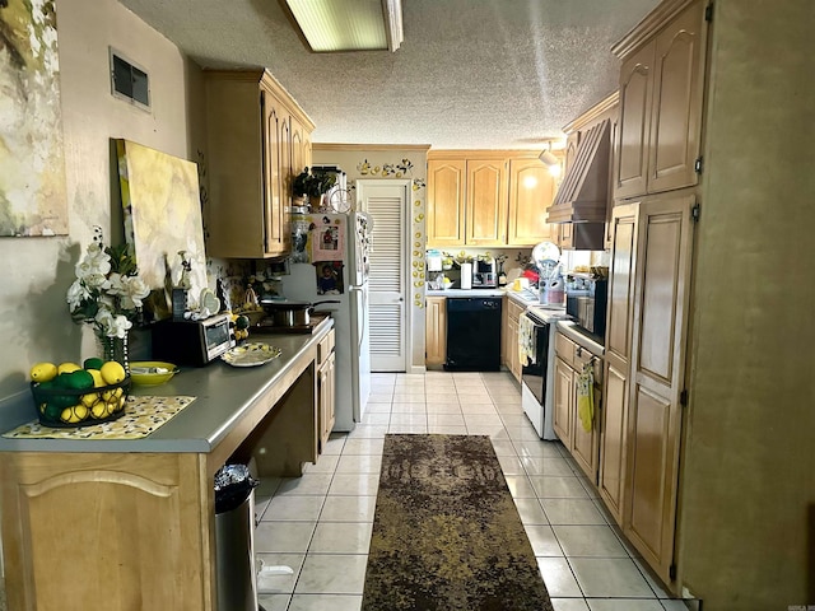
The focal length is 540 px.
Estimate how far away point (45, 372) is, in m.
1.613
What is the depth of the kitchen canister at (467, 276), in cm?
616.0
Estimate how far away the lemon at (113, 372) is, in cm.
165.5
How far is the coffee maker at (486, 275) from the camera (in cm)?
625.0
